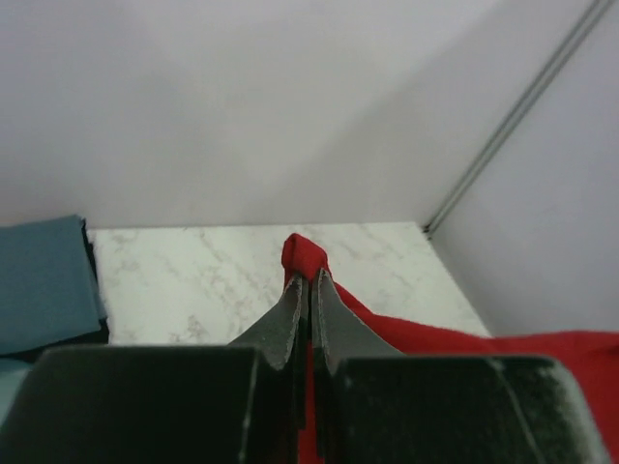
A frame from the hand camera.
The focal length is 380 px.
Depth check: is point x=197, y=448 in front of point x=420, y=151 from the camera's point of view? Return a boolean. true
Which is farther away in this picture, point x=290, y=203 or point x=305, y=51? point x=290, y=203
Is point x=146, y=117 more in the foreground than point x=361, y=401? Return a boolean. false
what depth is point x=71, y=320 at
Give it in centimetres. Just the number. 53.3
